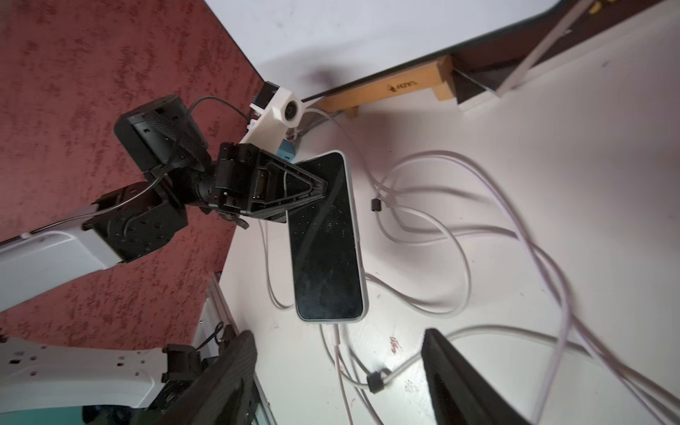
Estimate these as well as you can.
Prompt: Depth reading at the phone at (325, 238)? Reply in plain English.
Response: I'd estimate 22.7 cm.

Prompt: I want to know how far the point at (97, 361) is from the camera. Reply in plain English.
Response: Roughly 33.6 cm.

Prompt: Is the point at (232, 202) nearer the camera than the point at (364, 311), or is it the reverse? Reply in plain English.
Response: The point at (364, 311) is closest.

